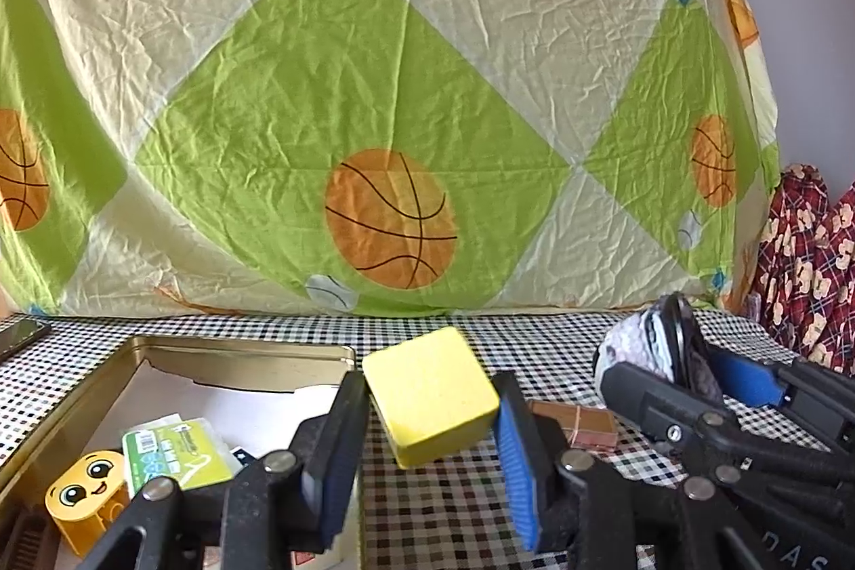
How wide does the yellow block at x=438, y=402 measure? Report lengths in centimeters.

3.0 cm

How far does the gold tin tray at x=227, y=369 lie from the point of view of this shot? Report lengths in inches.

12.1 in

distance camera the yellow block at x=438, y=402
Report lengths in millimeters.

102 mm

